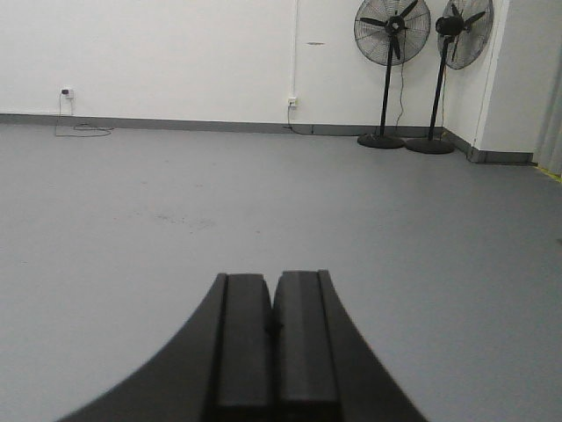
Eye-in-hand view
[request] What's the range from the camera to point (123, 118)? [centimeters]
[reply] 401.5 cm.
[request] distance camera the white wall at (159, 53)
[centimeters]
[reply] 379.5 cm.
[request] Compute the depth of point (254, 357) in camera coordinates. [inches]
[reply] 3.9 in.
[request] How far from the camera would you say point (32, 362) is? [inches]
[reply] 52.3 in.
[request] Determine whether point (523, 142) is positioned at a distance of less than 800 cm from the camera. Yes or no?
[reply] Yes.
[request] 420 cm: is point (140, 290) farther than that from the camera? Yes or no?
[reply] No.
